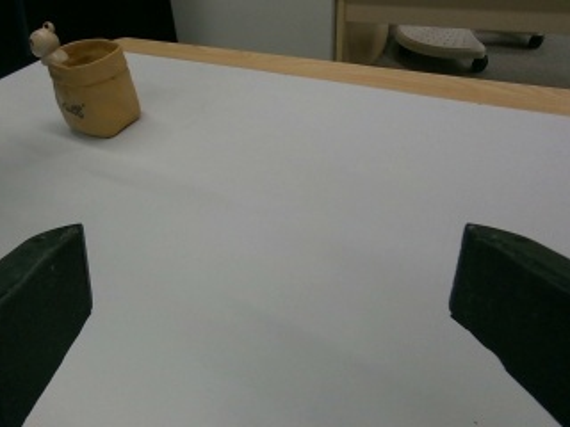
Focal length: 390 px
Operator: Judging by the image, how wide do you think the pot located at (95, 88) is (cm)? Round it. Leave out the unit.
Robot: 7
